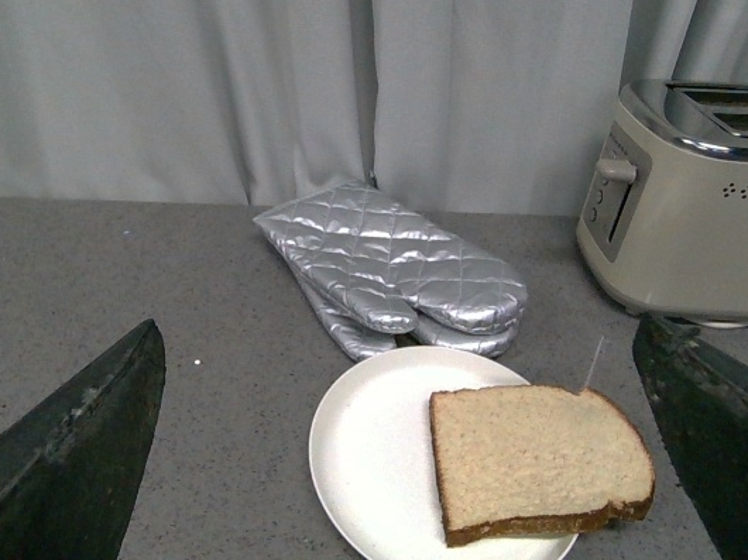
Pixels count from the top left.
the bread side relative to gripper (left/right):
right
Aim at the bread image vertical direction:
down
